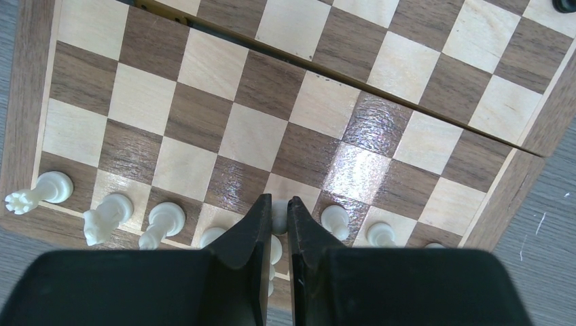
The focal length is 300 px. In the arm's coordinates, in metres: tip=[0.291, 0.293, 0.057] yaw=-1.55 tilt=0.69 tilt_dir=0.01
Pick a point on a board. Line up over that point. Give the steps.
Board: pixel (174, 118)
Spot straight below the gripper: (278, 192)
Offset right in the picture ≈ -0.055 m
Offset up in the picture ≈ 0.042 m
Picture right, in the arm's axes = (cos(yaw), sin(yaw)) = (cos(-1.55), sin(-1.55)) = (0.021, -1.000)
Picture up, in the arm's axes = (-sin(yaw), cos(yaw)) = (1.000, 0.021)
Move = offset right × picture right + offset up × picture up = -0.055 × (0.021, -1.000) + 0.042 × (1.000, 0.021) = (0.041, 0.056) m
Goal = tip + move = (0.291, 0.293) + (0.041, 0.056) = (0.332, 0.349) m
Length of the move = √(0.041² + 0.056²) = 0.069 m
Already lined up (within 0.02 m)? 0.069 ≥ 0.02, so no
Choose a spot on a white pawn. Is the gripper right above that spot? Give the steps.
White pawn: pixel (166, 217)
Spot straight below the gripper: (278, 192)
Offset right in the picture ≈ -0.062 m
Offset up in the picture ≈ -0.012 m
Picture right, in the arm's axes = (cos(yaw), sin(yaw)) = (cos(-1.55), sin(-1.55)) = (0.021, -1.000)
Picture up, in the arm's axes = (-sin(yaw), cos(yaw)) = (1.000, 0.021)
Move = offset right × picture right + offset up × picture up = -0.062 × (0.021, -1.000) + (-0.012) × (1.000, 0.021) = (-0.013, 0.062) m
Goal = tip + move = (0.291, 0.293) + (-0.013, 0.062) = (0.278, 0.355) m
Length of the move = √((-0.013)² + 0.062²) = 0.063 m
Lined up (within 0.02 m)? 0.063 ≥ 0.02, so no
